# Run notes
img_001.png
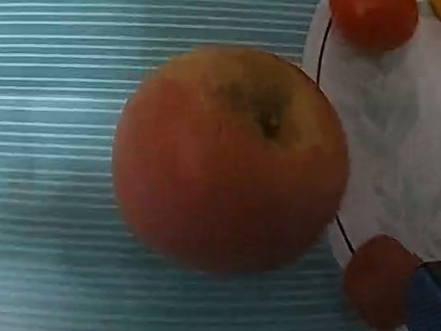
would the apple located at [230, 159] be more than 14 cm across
No.
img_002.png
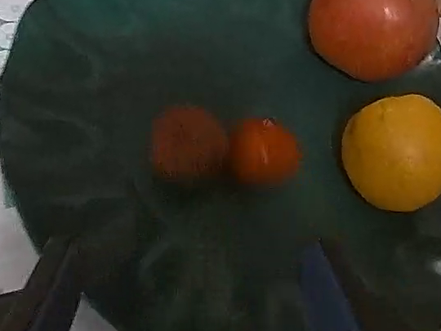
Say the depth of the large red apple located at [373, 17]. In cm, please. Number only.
23
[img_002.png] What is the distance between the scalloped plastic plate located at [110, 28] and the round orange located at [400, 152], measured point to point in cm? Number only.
15
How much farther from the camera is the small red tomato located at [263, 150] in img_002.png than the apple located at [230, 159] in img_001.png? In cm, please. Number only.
7
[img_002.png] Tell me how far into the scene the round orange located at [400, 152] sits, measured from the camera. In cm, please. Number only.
20
